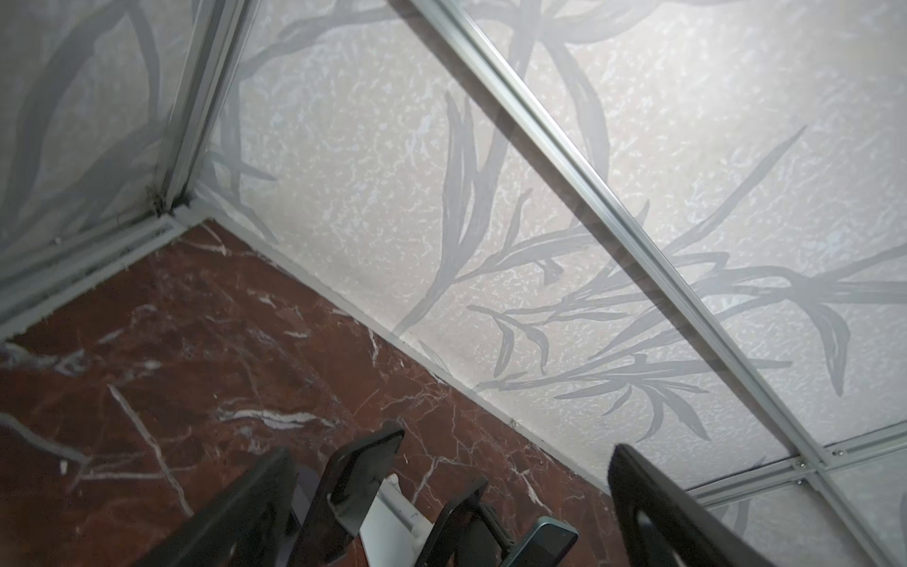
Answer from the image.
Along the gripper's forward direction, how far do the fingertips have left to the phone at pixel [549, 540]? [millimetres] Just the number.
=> 135
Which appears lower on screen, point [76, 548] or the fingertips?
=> point [76, 548]
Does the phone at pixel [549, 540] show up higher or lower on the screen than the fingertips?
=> lower
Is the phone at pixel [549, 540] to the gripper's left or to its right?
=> right
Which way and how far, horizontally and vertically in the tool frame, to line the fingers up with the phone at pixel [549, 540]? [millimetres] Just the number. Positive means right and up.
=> [112, -314]
